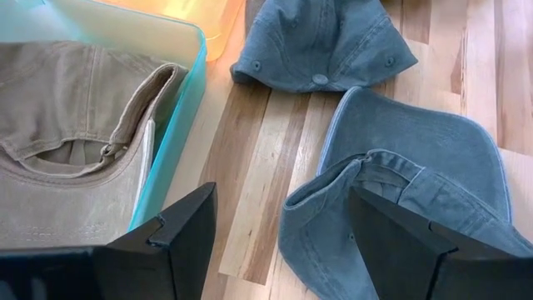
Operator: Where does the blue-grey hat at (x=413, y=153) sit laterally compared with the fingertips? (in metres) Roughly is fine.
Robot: 0.14 metres to the right.
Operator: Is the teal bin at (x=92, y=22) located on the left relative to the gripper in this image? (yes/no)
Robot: Yes.
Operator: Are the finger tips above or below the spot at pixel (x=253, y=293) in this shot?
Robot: Above.
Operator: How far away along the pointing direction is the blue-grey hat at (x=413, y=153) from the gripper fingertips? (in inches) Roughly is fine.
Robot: ~6 inches.
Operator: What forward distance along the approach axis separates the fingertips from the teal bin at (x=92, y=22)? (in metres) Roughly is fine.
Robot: ~0.20 metres.
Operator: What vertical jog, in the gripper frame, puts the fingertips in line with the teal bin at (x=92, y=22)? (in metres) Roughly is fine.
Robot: 0.09 metres up.
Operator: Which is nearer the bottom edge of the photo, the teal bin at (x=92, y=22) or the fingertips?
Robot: The fingertips.
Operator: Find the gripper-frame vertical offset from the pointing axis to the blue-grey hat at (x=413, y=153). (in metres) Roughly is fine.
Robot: 0.04 metres down.
